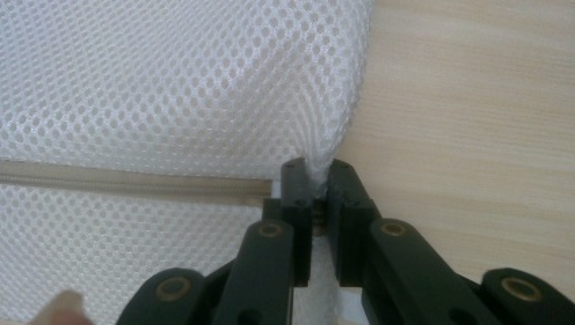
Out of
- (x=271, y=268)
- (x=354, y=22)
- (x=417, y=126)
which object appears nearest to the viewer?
(x=271, y=268)

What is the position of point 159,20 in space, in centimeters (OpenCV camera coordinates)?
(-5.3, -5.9, 12.2)

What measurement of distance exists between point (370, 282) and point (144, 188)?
9.1 cm

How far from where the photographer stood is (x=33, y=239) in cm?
12.5

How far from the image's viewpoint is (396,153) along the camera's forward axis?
0.497 feet

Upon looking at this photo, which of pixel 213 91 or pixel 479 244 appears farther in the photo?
pixel 479 244

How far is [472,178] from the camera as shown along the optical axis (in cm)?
15.1

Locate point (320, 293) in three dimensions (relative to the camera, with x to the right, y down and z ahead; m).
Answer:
(0.013, 0.051, 0.115)

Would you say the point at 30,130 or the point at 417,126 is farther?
the point at 417,126

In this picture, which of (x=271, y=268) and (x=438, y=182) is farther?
(x=438, y=182)

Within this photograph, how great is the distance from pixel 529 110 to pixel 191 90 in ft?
0.53

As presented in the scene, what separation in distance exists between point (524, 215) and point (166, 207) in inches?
6.90

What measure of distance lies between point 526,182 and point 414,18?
10.1 centimetres

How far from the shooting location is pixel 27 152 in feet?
0.38

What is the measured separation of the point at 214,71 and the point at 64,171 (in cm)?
7.4

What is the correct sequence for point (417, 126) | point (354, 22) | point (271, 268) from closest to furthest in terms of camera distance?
1. point (271, 268)
2. point (354, 22)
3. point (417, 126)

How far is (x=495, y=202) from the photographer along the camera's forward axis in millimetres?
152

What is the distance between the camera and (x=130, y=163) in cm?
11.4

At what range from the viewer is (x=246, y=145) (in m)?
0.11

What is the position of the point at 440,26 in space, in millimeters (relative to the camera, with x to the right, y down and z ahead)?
(75, -67, 143)

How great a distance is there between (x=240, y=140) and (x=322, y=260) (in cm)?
5.4

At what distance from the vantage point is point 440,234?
0.15 metres

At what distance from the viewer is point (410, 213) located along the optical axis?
155 millimetres
